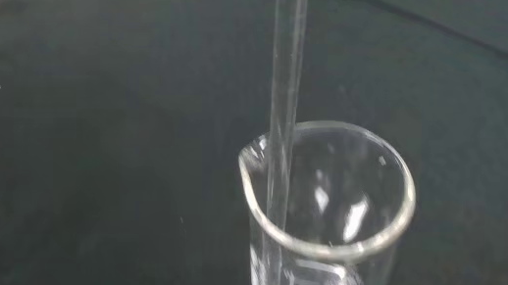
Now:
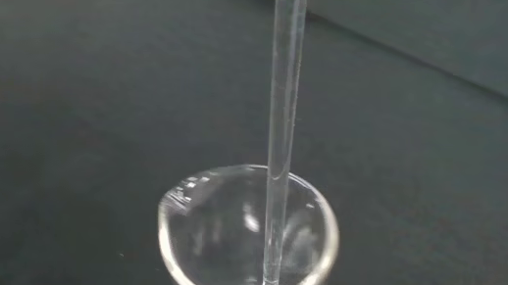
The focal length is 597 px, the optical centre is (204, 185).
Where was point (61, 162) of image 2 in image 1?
[114, 133]
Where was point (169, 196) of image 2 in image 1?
[245, 153]
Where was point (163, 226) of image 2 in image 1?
[245, 179]
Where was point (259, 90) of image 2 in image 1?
[306, 62]
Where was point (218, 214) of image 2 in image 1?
[291, 172]
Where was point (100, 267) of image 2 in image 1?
[161, 232]
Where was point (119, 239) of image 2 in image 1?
[177, 205]
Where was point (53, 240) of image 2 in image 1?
[113, 207]
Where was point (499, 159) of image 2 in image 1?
out of view
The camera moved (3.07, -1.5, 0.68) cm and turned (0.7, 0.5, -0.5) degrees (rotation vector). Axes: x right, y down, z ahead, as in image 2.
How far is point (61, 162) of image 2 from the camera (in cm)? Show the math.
Match in image 1: (114, 133)
Lens distortion: small
Corrected for the turn = (114, 133) rotated by (-0.7, -0.5, 0.5) degrees = (109, 139)
Disparity in x = 109 - 61 = 48 px
Pixels from centre = 109 - 204 = -95 px
Depth = (focal length · move right - pixels from centre · move ahead) / disparity = (597 · 3.07 - (-95) · 0.68) / 48 = (1832.79 - (-64.6)) / 48 = 1897.39 / 48 = 39.5 cm
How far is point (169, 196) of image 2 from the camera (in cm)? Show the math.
Match in image 1: (245, 153)
Lens distortion: small
Corrected for the turn = (245, 153) rotated by (-0.7, -0.5, 0.5) degrees = (240, 161)
Disparity in x = 240 - 169 = 71 px
Pixels from centre = 240 - 204 = 36 px
Depth = (focal length · move right - pixels from centre · move ahead) / disparity = (597 · 3.07 - 36 · 0.68) / 71 = (1832.79 - 24.48) / 71 = 1808.31 / 71 = 25.5 cm
